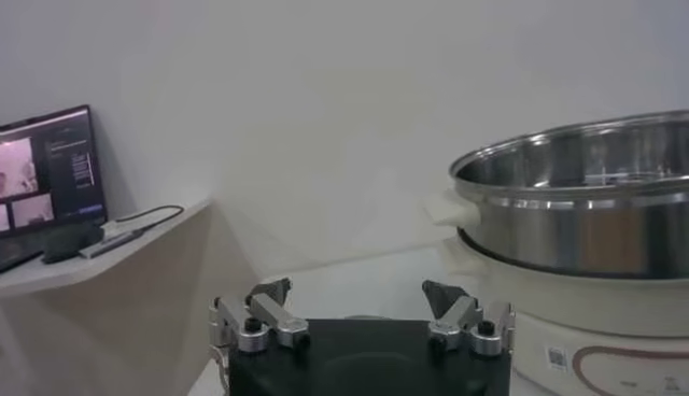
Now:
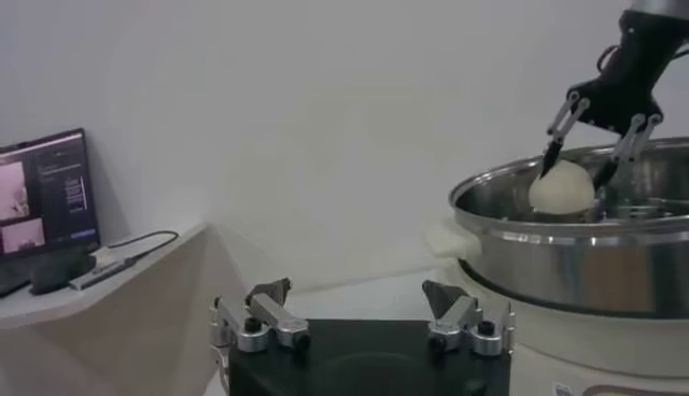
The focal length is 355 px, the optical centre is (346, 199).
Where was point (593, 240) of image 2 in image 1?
[590, 203]
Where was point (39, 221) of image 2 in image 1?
[47, 196]
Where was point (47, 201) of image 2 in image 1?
[55, 177]
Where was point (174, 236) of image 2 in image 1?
[180, 210]
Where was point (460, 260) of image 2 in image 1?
[459, 230]
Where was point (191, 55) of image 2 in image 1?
[194, 30]
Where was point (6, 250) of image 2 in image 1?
[17, 224]
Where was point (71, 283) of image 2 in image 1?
[81, 252]
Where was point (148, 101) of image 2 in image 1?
[152, 77]
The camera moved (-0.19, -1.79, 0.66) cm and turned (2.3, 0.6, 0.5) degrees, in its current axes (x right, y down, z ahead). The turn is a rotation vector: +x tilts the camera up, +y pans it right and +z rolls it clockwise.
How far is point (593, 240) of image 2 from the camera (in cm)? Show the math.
Match in image 1: (590, 203)
Lens distortion: small
Without the rotation = (590, 203) rotated by (-2.3, -0.6, -0.5) degrees = (585, 215)
Shift in y = 215 - 240 = -25 px
Pixels from centre = 215 - 199 = 16 px
Depth = (focal length * move down - pixels from centre * move ahead) / shift = (355 * (-1.79) - 16 * 0.66) / (-25) = (-635.45 - 10.56) / (-25) = -646.01 / (-25) = 25.8 cm
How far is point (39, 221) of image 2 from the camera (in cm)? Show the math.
Match in image 1: (47, 196)
Lens distortion: small
Without the rotation = (47, 196) rotated by (-2.3, -0.6, -0.5) degrees = (40, 213)
Shift in y = 213 - 221 = -8 px, too small to triangulate
Depth by eye ~ 74.7 cm
